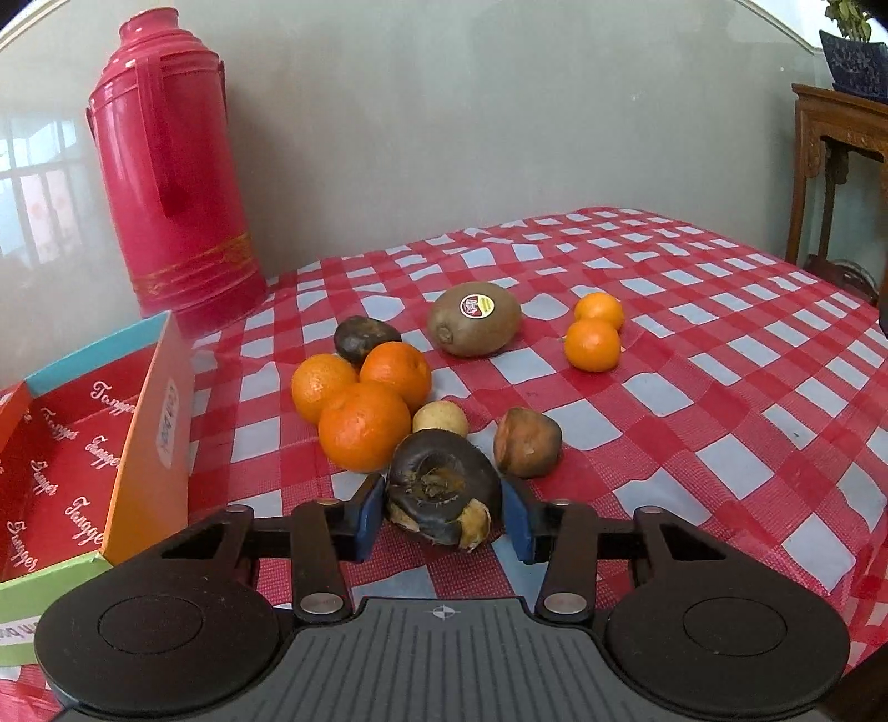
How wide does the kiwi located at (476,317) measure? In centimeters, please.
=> 6
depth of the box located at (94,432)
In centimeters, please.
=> 23
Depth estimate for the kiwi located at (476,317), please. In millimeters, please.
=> 236
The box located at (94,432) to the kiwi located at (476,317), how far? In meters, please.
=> 0.30
